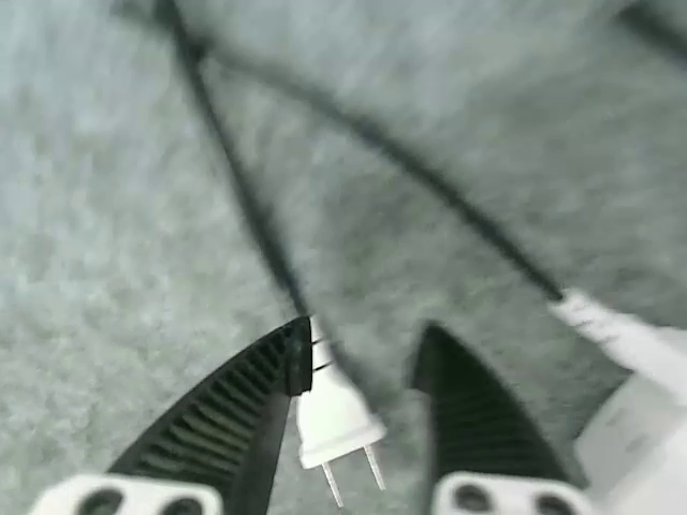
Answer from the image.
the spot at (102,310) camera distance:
14 centimeters
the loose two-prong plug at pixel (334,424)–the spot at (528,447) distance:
5 centimeters
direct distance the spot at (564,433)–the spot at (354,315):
7 centimeters
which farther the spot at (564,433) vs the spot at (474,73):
the spot at (564,433)
